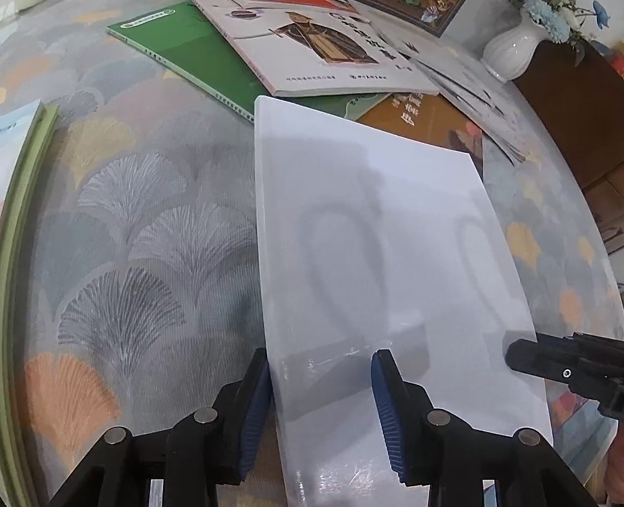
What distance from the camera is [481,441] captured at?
0.065 meters

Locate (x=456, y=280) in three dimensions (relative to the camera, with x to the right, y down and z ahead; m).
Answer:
(0.083, 0.015, 0.165)

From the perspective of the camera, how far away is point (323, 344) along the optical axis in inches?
4.87

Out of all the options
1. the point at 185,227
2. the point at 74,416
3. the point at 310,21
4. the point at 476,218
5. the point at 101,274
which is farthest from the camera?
the point at 310,21

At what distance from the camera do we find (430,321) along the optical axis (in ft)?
0.482

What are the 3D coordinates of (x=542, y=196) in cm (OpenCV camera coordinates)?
(26.6, -7.3, 28.4)

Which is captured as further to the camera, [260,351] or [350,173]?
[350,173]

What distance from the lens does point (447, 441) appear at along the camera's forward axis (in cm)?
6.3

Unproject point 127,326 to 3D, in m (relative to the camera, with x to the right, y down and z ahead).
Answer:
(-0.073, 0.027, 0.104)

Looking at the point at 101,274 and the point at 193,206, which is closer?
the point at 101,274

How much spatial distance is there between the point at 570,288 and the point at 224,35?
1.241 feet

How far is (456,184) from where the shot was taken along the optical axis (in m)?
0.206

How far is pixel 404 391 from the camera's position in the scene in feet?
0.293

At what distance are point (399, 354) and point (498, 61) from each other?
63.1 cm

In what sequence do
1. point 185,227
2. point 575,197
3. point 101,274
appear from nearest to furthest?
point 101,274 < point 185,227 < point 575,197

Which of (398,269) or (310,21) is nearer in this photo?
(398,269)

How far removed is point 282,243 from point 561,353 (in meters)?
0.161

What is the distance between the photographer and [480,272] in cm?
17.7

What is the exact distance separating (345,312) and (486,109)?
31.9 centimetres

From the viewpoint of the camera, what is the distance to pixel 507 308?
172 millimetres

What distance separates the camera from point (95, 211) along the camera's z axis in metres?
0.118

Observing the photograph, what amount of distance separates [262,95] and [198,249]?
0.358 ft

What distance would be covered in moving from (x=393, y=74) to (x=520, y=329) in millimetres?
210
